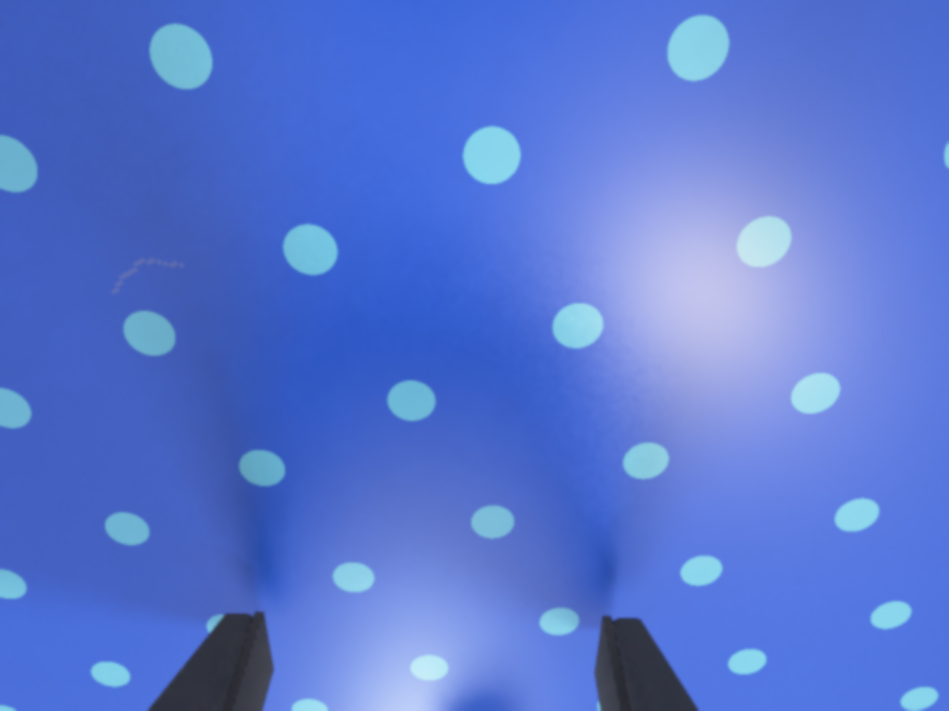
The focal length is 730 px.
the point at column 857, row 197 from fingertips, gripper axes: Right 46 mm, up 61 mm, forward 6 mm
the point at column 365, row 613 left/right from fingers: Left 10 mm
the point at column 860, row 612 left-right relation to gripper: Right
